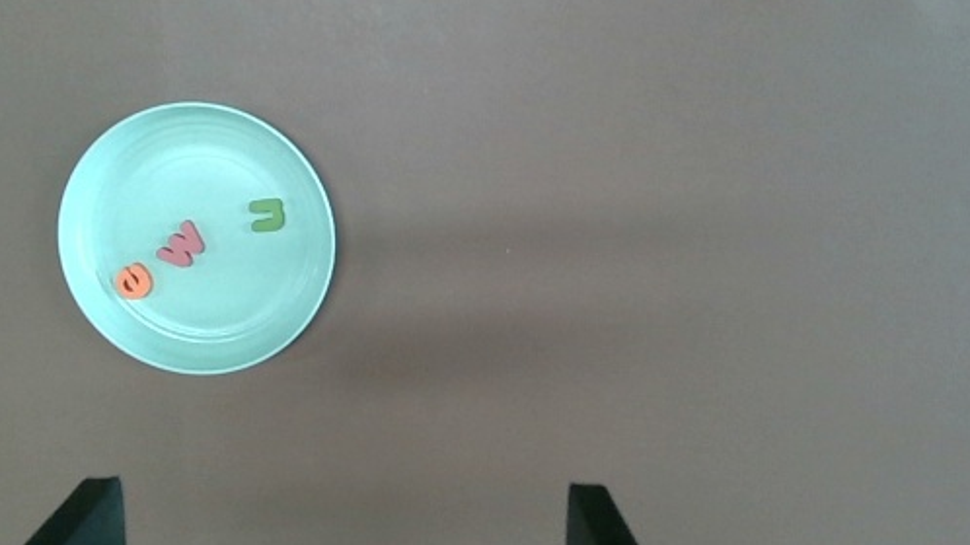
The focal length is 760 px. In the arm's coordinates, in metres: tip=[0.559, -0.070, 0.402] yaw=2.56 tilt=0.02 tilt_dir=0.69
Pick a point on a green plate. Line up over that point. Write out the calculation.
Green plate: at (203, 327)
Going straight down, the gripper lands at: (385, 234)
Gap right in the picture ~ -0.138 m
Gap up in the picture ~ -0.069 m
Picture right, in the arm's axes = (cos(yaw), sin(yaw)) = (cos(2.56), sin(2.56)) = (-0.836, 0.549)
Picture up, in the arm's axes = (-sin(yaw), cos(yaw)) = (-0.549, -0.836)
Move = gap right * picture right + gap up * picture up = -0.138 * (-0.836, 0.549) + (-0.069) * (-0.549, -0.836) = (0.153, -0.018) m
New position = tip + move = (0.559, -0.070) + (0.153, -0.018) = (0.712, -0.088) m
Length of the move = sqrt(0.153**2 + (-0.018)**2) = 0.154 m
Lined up before the move (within 0.02 m)? 0.154 >= 0.02, so no
